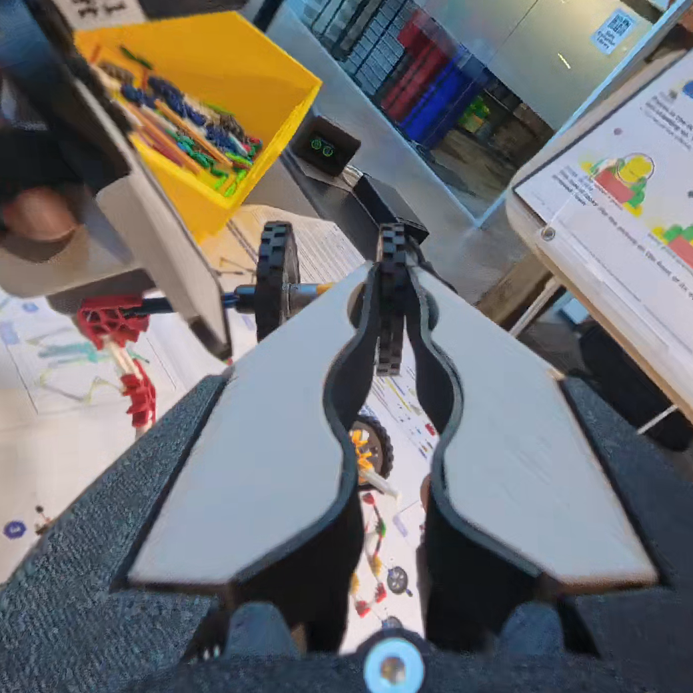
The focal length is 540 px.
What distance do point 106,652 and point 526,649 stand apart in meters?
0.044

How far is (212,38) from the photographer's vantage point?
0.563 m

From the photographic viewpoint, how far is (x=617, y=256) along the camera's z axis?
0.418 m

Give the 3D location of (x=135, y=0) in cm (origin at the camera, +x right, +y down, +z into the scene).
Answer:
(-8.5, -14.6, 22.8)

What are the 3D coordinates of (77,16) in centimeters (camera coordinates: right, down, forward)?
(-11.0, -14.0, 23.3)

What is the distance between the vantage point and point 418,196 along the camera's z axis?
378.6 centimetres

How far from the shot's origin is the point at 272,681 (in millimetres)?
53

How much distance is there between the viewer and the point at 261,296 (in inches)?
5.66

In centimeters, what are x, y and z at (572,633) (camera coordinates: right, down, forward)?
(2.6, 3.2, 5.9)

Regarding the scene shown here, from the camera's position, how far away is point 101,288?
0.216 metres

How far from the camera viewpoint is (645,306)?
40.1cm

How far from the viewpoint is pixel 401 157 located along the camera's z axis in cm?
432.0

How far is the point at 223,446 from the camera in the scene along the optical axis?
8.4cm
